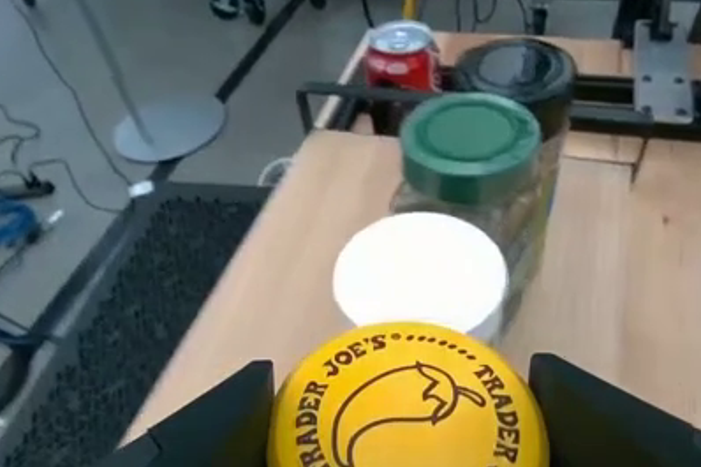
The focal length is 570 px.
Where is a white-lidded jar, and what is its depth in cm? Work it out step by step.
Location: (420, 272)
Endpoints: (336, 261), (506, 284)
Apparent span = sqrt((506 - 336)^2 + (284 - 261)^2) = 172 px
True span: about 4.5 cm
Distance = focal length * true span / apparent span = 570 * 4.5 / 172 = 14.9 cm
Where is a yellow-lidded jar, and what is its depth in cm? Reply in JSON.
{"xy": [409, 446], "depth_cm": 9.2}
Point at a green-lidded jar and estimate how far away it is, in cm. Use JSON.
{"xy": [471, 131], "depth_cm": 18.4}
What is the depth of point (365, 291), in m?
0.15
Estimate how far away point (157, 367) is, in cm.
67.1
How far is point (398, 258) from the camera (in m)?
0.15
